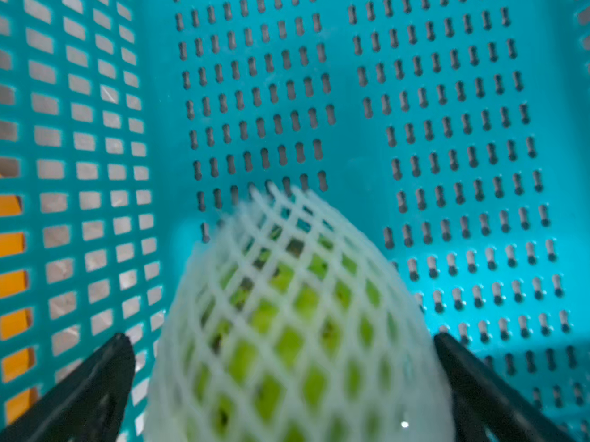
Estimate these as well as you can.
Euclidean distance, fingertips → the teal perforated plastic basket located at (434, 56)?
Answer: Distance is 14.6 centimetres.
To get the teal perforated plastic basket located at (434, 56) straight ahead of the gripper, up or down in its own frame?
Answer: Move up.
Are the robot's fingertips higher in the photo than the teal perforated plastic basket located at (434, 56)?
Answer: No.
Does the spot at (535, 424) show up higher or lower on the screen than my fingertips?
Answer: In the frame, the spot at (535, 424) appears lower than the fingertips.
